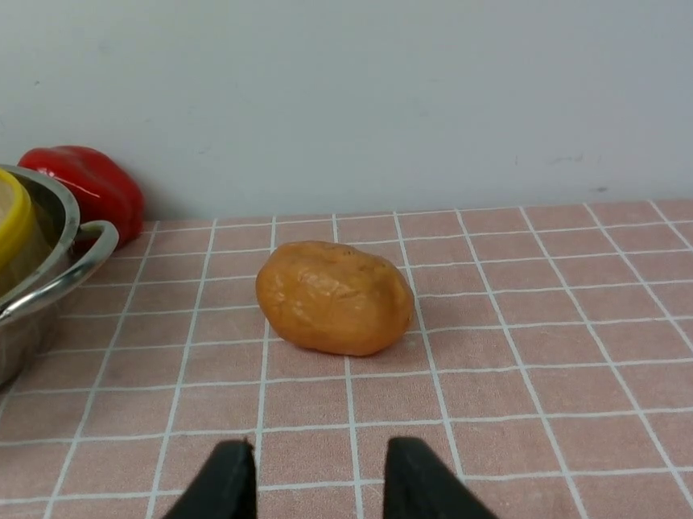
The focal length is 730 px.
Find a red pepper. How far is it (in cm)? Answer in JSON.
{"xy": [104, 187], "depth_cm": 52.5}
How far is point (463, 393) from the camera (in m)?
0.380
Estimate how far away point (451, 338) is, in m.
0.422
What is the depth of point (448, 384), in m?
0.387
